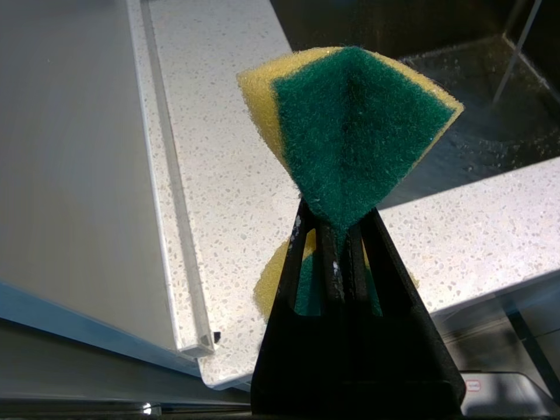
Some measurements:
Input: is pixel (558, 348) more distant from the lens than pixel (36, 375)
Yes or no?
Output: yes
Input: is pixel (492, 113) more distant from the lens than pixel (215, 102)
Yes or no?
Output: yes
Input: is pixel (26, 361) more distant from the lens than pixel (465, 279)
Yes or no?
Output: no
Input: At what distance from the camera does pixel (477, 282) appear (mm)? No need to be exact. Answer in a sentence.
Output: The z-distance from the camera to pixel (477, 282) is 297 millimeters.
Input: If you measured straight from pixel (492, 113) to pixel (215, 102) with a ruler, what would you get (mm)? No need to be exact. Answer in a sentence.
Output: The Euclidean distance from pixel (492, 113) to pixel (215, 102) measures 463 millimeters.
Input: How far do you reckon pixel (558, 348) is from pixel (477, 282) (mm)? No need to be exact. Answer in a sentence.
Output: As the crow flies, pixel (558, 348) to pixel (477, 282) is 820 millimeters.
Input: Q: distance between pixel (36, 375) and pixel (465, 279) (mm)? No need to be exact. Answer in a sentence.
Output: The estimated distance from pixel (465, 279) to pixel (36, 375) is 289 millimeters.
